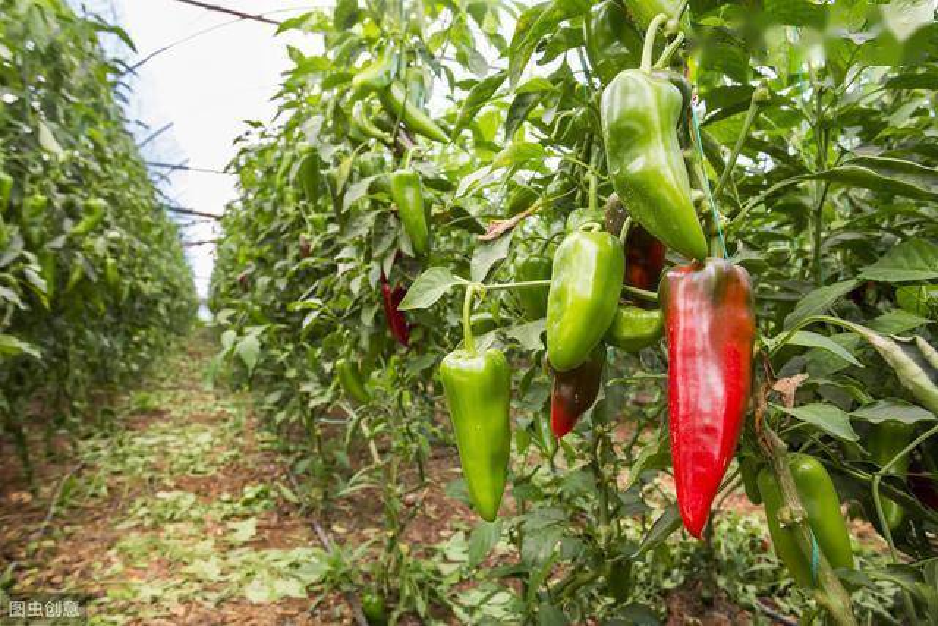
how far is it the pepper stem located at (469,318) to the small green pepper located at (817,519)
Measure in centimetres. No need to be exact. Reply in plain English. The vector from the pepper stem located at (469,318) to the small green pepper located at (817,519) has a length of 25 centimetres.
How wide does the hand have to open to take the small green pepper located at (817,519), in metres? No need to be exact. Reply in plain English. The true width of the small green pepper located at (817,519) is 0.04 metres.
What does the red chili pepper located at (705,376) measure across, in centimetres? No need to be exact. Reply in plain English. The breadth of the red chili pepper located at (705,376) is about 4 centimetres.
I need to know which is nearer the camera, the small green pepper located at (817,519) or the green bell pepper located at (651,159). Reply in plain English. Between the green bell pepper located at (651,159) and the small green pepper located at (817,519), the nearer to the camera turns out to be the green bell pepper.
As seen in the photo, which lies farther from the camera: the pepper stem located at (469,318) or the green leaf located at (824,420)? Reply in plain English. Depth comparison of the pepper stem located at (469,318) and the green leaf located at (824,420): the farther is the pepper stem.
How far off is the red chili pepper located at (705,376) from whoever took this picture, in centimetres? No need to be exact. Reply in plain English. Relative to the camera, the red chili pepper located at (705,376) sits at a depth of 38 centimetres.
